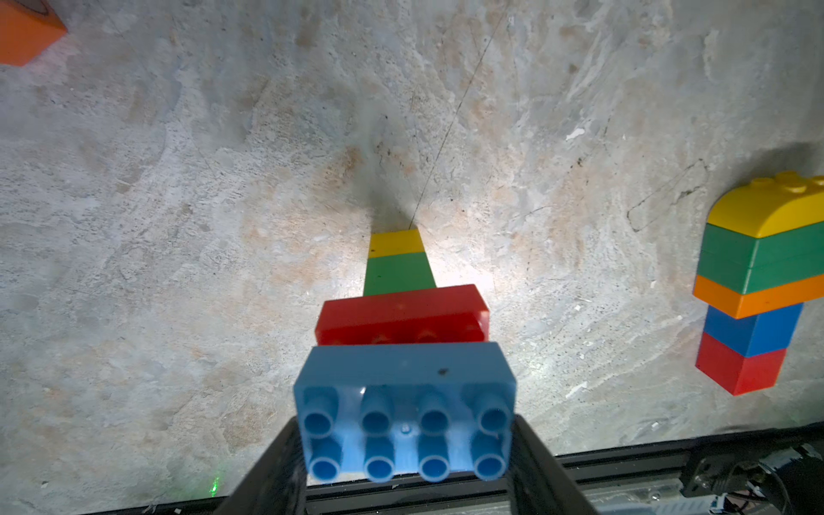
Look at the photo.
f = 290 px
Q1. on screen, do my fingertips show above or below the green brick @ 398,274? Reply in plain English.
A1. In the image, the fingertips are below the green brick @ 398,274.

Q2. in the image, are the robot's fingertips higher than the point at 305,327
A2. No.

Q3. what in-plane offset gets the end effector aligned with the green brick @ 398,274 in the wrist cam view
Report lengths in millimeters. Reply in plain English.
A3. The gripper is lined up with the green brick @ 398,274 once it moves 4 mm to the left and 18 mm up.

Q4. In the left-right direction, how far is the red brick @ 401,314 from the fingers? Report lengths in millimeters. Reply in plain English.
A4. The left/right gap between the gripper fingers and the red brick @ 401,314 measures 2 mm to the left.

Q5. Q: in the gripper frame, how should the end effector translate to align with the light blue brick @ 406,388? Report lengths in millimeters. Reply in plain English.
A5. The alignment correction needed for the light blue brick @ 406,388 in the gripper's own frame is 0 mm to the left and 22 mm up.

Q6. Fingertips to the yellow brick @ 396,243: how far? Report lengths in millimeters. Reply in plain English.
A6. From the fingertips, the distance to the yellow brick @ 396,243 comes to 100 mm.

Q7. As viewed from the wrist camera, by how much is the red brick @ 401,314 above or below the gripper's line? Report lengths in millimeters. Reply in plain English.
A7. Seen from the wrist camera, the red brick @ 401,314 sits off the gripper axis vertically, at 23 mm up.

